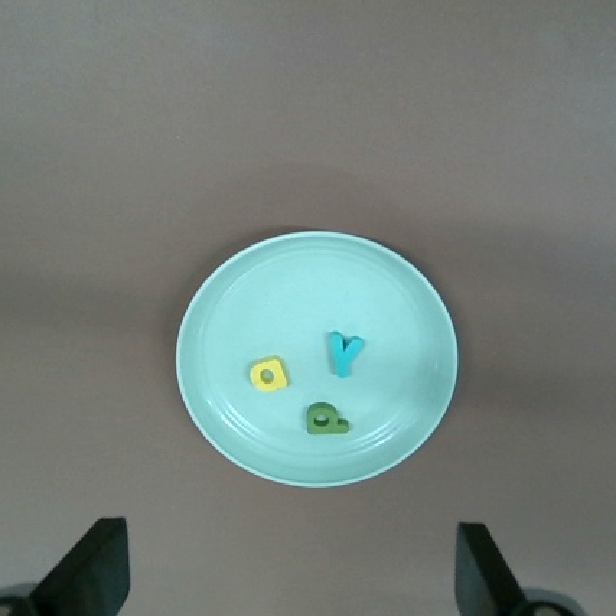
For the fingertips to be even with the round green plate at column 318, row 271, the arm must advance 23.2 cm.
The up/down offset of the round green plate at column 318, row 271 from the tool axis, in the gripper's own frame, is 7.4 cm up.
